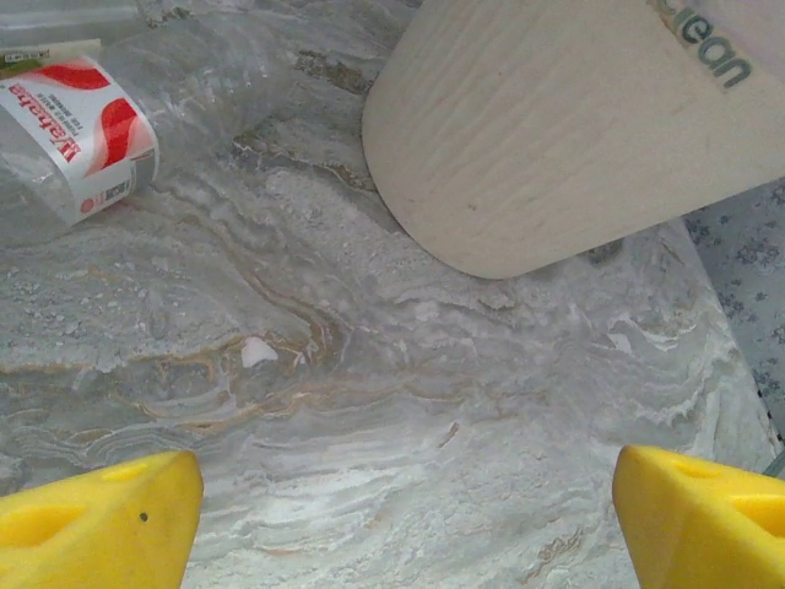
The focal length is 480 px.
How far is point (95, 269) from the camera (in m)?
0.26
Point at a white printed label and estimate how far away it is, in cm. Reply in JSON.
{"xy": [69, 104], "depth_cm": 21.9}
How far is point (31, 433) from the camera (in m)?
0.23
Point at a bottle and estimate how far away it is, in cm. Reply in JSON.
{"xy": [93, 129], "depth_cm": 22.2}
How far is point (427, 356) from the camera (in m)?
0.36
